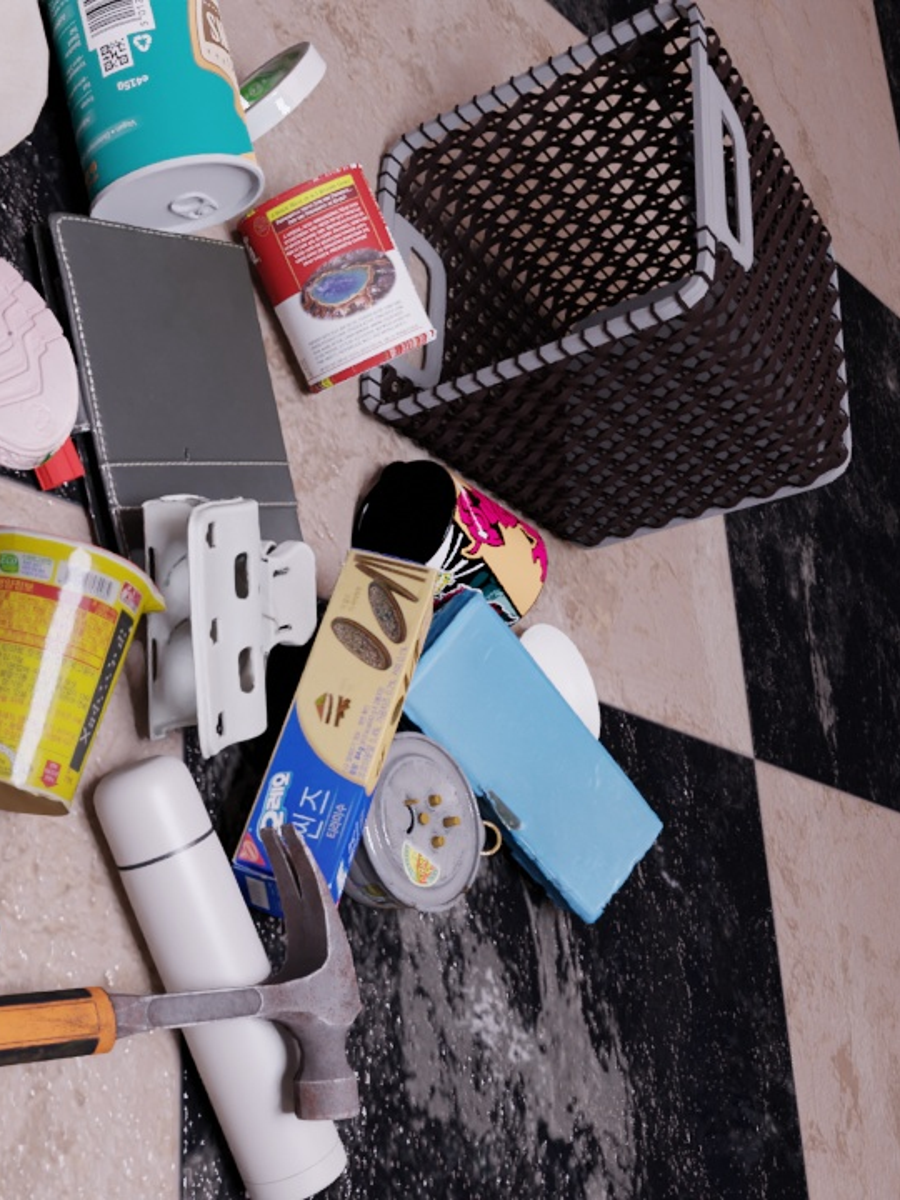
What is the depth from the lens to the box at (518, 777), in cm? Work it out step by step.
Edge pixels: (429, 634), (623, 884)
True size across the line of sight ≈ 20.2 cm
Size in the image = √((623 − 429)² + (884 − 634)²) = 316 px
Focal length ≈ 1530 px
Distance from the camera = focal length × true size ÷ size in the image = 1530 × 20.2 ÷ 316 = 97.8 cm
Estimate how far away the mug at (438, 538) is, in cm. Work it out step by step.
Edge pixels: (362, 496), (546, 580)
True size across the line of sight ≈ 13.1 cm
Size in the image = √((546 − 362)² + (580 − 496)²) = 202 px
Distance from the camera = focal length × true size ÷ size in the image = 1530 × 13.1 ÷ 202 = 99.2 cm
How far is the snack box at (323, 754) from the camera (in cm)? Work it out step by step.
Edge pixels: (396, 557), (274, 915)
True size across the line of sight ≈ 20.7 cm
Size in the image = √((396 − 274)² + (915 − 557)²) = 378 px
Distance from the camera = focal length × true size ÷ size in the image = 1530 × 20.7 ÷ 378 = 83.8 cm
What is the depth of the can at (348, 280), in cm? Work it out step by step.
Edge pixels: (295, 186), (376, 367)
True size across the line of sight ≈ 12.4 cm
Size in the image = √((376 − 295)² + (367 − 186)²) = 198 px
Distance from the camera = focal length × true size ÷ size in the image = 1530 × 12.4 ÷ 198 = 95.8 cm
